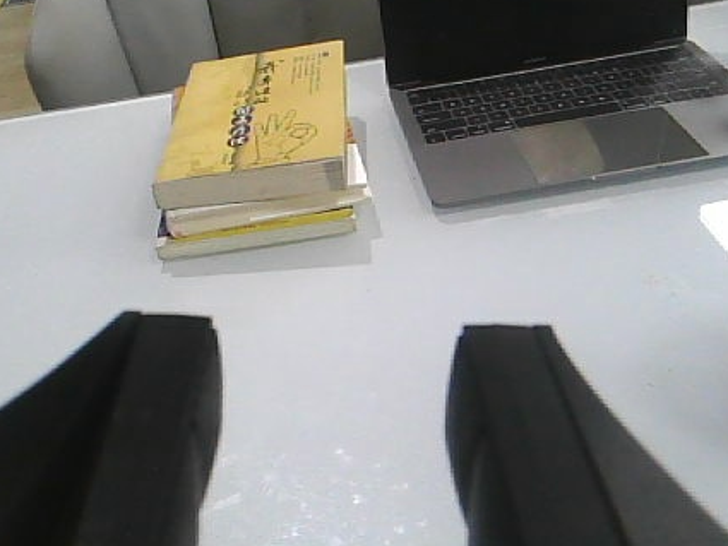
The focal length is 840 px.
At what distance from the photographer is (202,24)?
1.108 m

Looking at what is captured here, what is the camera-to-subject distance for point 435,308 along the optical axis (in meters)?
0.571

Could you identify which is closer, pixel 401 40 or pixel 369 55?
pixel 401 40

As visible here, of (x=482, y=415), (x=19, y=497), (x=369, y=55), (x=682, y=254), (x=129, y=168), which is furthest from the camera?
(x=369, y=55)

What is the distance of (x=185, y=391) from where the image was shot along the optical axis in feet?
0.321

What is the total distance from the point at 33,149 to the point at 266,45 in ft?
1.407

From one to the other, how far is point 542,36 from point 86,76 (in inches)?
22.04

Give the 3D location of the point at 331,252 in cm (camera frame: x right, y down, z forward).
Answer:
(-2.4, -1.5, 63.0)

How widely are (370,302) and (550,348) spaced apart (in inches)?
18.63

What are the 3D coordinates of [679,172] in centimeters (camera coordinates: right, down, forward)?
(24.5, -7.9, 66.0)

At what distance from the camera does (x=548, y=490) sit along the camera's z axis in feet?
0.275

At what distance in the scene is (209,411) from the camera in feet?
0.348

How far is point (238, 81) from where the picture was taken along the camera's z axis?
0.730m

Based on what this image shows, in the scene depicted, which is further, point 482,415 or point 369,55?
point 369,55

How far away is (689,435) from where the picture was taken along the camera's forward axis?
47.2 cm

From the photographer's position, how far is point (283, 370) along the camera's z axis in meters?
0.541

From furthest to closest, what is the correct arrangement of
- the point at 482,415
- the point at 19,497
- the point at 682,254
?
the point at 682,254 > the point at 482,415 > the point at 19,497

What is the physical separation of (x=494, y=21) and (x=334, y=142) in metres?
0.265

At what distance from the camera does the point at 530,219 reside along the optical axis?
0.633 m

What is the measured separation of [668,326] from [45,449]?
0.505 metres

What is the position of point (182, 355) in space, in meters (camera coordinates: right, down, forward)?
(-0.022, 0.010, 0.105)

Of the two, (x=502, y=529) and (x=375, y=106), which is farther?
(x=375, y=106)

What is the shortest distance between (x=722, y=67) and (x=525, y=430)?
2.520ft
